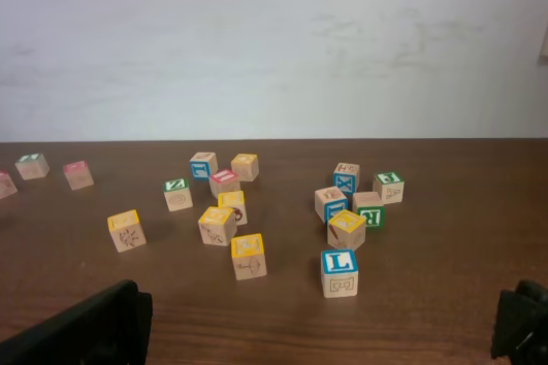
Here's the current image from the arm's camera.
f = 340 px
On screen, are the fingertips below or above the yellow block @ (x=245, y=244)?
Below.
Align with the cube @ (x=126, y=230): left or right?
left
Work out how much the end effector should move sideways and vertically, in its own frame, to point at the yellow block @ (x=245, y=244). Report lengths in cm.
left: 6.1 / down: 12.7
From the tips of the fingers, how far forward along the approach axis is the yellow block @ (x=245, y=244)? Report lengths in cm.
20.3
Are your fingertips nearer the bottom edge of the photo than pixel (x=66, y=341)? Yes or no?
No.
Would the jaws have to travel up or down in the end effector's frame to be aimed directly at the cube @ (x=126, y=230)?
down
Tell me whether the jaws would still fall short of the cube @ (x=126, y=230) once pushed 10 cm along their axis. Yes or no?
Yes.
